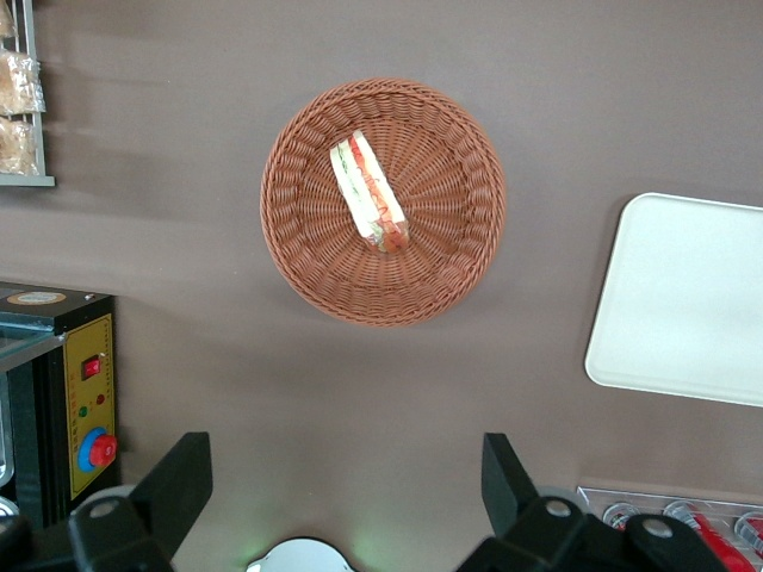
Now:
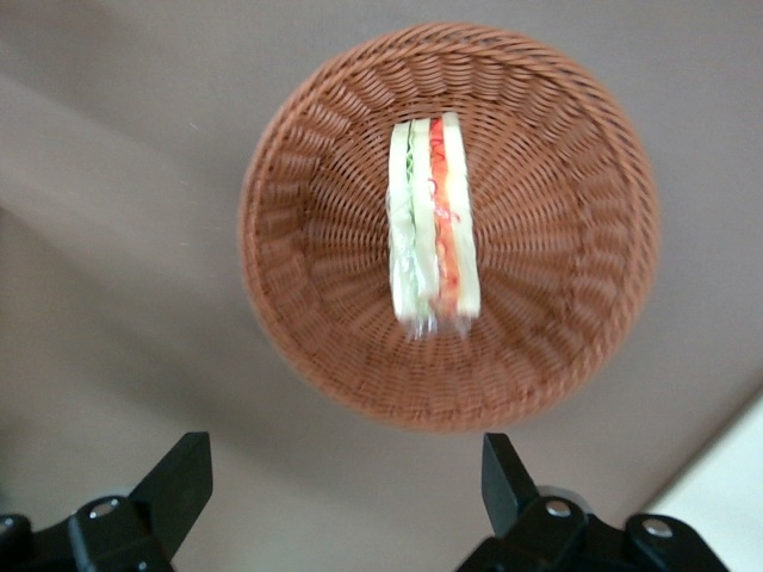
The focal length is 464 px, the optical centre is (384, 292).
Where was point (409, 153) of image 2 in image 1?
[342, 160]
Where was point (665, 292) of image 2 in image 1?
[529, 182]
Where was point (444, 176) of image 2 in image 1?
[363, 163]
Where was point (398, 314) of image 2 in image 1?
[365, 237]
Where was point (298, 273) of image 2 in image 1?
[308, 259]
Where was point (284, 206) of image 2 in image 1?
[286, 221]
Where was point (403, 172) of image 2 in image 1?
[342, 170]
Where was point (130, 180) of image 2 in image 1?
[191, 246]
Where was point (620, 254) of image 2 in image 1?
[482, 168]
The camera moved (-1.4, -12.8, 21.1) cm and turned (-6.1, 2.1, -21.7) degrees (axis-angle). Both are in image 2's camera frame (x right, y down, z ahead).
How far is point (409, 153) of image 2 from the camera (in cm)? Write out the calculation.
Same point in image 1: (342, 160)
Lens distortion: small
Corrected for the turn = (342, 160) rotated by (6.1, -2.1, 21.7) degrees = (387, 96)
Parallax in y = 96 - 153 = -57 px
Pixels from centre = 96 - 292 = -196 px
Depth = (focal length * move down - pixels from centre * move ahead) / parallax = (464 * (-12.8) - (-196) * 21.1) / (-57) = (-5939.2 - (-4135.6)) / (-57) = -1803.6 / (-57) = 31.6 cm
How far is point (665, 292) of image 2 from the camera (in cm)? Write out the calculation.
Same point in image 1: (529, 182)
Lens distortion: small
Corrected for the turn = (529, 182) rotated by (6.1, -2.1, 21.7) degrees = (554, 191)
Parallax in x = 554 - 665 = -111 px
Pixels from centre = 554 - 384 = 170 px
Depth = (focal length * move right - pixels from centre * move ahead) / parallax = (464 * (-1.4) - 170 * 21.1) / (-111) = (-649.6 - 3587) / (-111) = -4236.6 / (-111) = 38.2 cm
